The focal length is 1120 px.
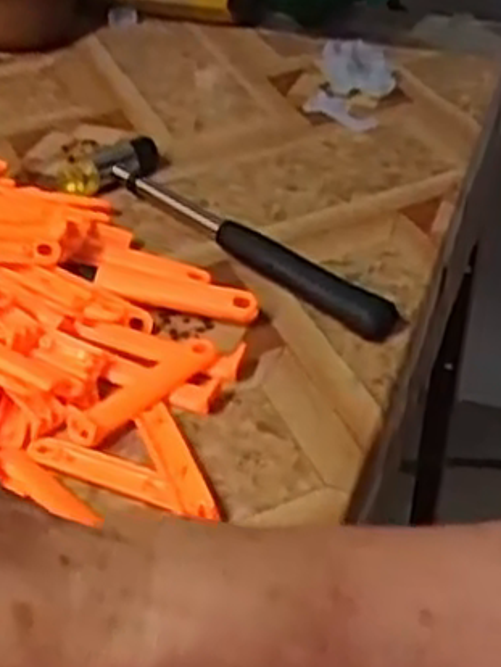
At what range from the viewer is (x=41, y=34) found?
872mm

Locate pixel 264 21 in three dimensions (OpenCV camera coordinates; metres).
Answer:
(0.011, -0.247, 0.886)

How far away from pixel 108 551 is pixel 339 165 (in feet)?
1.35

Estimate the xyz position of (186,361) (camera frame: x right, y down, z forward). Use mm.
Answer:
(-29, 12, 495)

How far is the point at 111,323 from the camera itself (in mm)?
509

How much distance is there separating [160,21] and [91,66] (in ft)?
0.35

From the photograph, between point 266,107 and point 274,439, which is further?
point 266,107

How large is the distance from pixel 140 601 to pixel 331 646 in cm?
5.2

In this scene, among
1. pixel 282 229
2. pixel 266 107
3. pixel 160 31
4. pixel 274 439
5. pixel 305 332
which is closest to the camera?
pixel 274 439

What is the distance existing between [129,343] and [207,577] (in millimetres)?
219

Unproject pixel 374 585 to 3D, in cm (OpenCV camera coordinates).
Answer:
(3.4, 6.9, 31.1)

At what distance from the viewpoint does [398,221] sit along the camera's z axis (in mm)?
614

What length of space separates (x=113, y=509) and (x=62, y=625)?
0.15m

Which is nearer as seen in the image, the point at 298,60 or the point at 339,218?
the point at 339,218

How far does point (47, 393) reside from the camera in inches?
18.10

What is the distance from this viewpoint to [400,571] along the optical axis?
31.8 cm

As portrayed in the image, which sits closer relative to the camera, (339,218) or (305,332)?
(305,332)

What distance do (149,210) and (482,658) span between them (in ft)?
1.22

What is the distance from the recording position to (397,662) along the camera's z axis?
30.6 cm

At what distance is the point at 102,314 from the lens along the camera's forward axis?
1.676ft

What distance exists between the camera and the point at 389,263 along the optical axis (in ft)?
1.89

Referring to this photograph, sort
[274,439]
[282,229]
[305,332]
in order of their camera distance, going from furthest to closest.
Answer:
[282,229] → [305,332] → [274,439]

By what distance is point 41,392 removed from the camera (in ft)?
1.50
